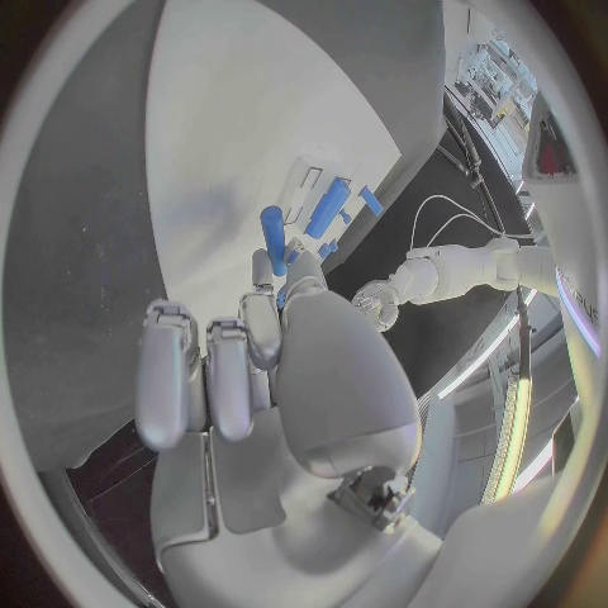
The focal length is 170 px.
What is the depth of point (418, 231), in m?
0.62
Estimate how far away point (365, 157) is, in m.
0.19
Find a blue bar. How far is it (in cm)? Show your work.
Pixel: (335, 199)
Opposite edges: (309, 235), (345, 183)
Span in pixels = √((345 − 309)² + (235 − 183)²) = 63 px
Physical span ≈ 6.2 cm
Depth = focal length × physical span ÷ span in pixels = 170 × 6.2 ÷ 63 = 16.7 cm
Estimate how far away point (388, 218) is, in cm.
69.3
